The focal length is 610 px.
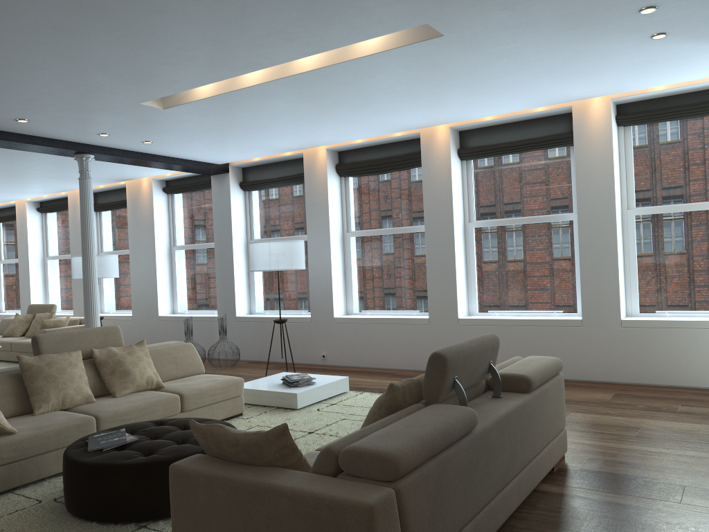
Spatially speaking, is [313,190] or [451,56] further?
[313,190]

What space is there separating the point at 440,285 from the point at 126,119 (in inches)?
159

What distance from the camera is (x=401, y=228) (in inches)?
325

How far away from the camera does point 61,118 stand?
6.18m

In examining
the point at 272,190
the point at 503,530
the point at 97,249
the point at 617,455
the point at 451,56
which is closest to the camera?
the point at 503,530

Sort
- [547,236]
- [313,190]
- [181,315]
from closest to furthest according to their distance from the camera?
[547,236], [313,190], [181,315]

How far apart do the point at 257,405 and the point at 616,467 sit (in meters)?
3.47

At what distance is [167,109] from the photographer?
6.02 m

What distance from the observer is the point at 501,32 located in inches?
173

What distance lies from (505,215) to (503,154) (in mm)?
733

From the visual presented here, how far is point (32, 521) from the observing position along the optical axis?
3464 mm

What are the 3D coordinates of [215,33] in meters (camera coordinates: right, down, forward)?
(-0.94, -1.58, 4.17)

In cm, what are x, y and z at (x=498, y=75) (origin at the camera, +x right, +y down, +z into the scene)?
(127, -168, 542)

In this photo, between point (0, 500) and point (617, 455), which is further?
point (617, 455)

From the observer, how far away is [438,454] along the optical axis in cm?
253

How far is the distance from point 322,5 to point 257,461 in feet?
9.03

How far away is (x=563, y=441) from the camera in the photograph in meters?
4.07

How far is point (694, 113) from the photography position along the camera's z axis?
20.5 ft

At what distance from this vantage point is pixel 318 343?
339 inches

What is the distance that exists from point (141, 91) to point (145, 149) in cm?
266

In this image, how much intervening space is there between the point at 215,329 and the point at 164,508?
6.41m

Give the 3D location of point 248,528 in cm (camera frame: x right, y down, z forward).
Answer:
(-40, 99, 233)
